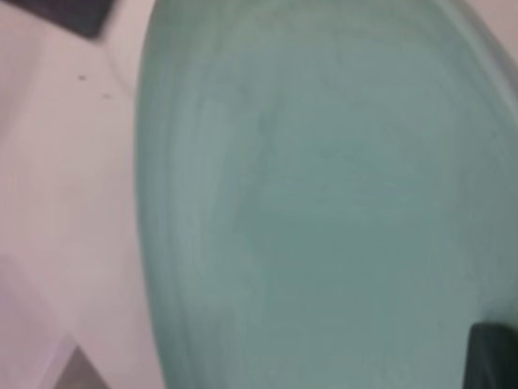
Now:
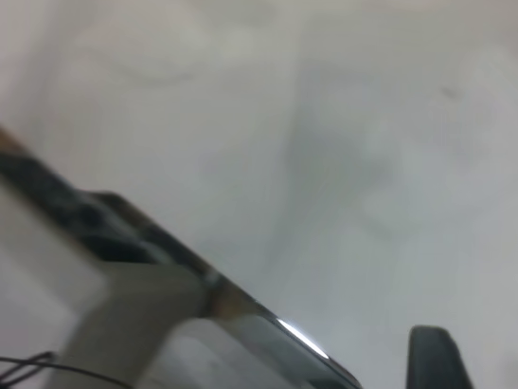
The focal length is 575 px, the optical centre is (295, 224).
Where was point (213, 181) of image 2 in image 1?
[127, 259]
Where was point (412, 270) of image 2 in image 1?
out of view
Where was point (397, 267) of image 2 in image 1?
out of view
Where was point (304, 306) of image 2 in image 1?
out of view
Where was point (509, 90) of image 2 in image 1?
out of view
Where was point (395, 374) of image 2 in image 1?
out of view
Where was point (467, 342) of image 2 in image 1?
out of view
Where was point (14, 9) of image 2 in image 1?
out of view
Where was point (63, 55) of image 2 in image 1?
out of view
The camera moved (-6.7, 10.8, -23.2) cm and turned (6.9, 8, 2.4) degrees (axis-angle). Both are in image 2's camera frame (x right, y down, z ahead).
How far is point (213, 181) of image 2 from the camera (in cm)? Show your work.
Match in image 1: (127, 259)
Lens distortion: small
Corrected for the turn = (127, 259) rotated by (-6.9, -8, -2.4) degrees = (35, 343)
Parallax in x = 35 − 213 = -178 px
Pixels from centre = 35 − 295 = -260 px
Depth = (focal length × move right − pixels from centre × move ahead) ÷ parallax = (575 × (-6.7) − (-260) × (-23.2)) ÷ (-178) = (-3852.5 − 6032) ÷ (-178) = -9884.5 ÷ (-178) = 55.5 cm
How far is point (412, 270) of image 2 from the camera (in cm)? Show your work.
Match in image 1: out of view, so can't triangulate
Estimated depth ≈ 46.9 cm
